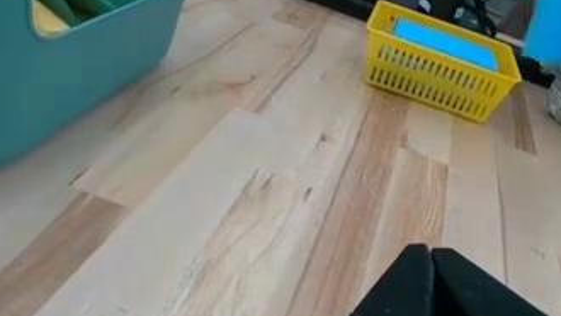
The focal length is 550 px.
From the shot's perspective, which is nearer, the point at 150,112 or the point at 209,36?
the point at 150,112

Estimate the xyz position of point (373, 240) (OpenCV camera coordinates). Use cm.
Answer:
(6.0, 5.4, 35.3)

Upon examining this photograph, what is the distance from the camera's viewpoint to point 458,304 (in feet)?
0.25

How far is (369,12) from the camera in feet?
2.43

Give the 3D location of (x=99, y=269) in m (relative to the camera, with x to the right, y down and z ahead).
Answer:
(-0.088, 0.056, 0.293)

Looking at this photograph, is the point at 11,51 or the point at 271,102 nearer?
the point at 11,51

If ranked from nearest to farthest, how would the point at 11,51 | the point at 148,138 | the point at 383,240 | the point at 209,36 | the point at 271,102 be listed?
1. the point at 11,51
2. the point at 383,240
3. the point at 148,138
4. the point at 271,102
5. the point at 209,36

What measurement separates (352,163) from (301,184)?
0.185 feet

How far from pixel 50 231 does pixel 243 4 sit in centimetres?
44.0

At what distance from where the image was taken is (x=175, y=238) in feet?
1.05

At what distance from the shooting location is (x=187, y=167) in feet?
1.24

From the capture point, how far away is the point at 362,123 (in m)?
0.49

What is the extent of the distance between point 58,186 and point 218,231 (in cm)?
9.2

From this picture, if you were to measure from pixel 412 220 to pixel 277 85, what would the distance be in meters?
0.20

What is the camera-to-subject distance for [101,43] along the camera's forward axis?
1.188 feet

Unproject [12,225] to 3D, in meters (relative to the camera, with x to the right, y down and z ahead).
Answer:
(-0.134, 0.035, 0.307)

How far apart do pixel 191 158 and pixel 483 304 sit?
32.9cm

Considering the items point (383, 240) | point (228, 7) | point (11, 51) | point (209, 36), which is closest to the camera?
point (11, 51)

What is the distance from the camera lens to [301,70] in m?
0.56

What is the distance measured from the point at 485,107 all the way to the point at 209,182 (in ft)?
1.00

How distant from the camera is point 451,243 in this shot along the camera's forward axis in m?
0.37

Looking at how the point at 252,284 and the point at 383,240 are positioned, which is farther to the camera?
the point at 383,240

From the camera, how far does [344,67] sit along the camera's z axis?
0.59 metres
